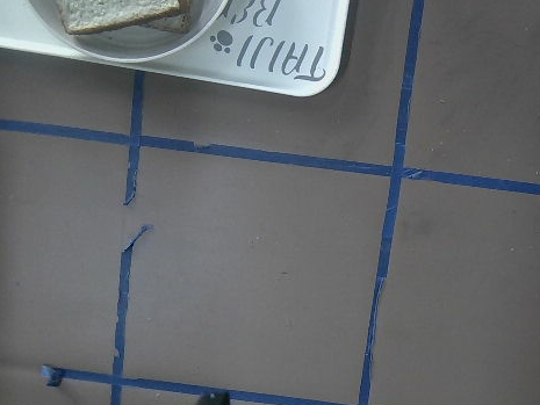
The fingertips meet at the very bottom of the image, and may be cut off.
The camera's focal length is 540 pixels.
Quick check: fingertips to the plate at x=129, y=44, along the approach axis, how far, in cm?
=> about 34.7 centimeters
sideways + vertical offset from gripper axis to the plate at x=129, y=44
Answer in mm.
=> 214 millimeters to the left and 167 millimeters up
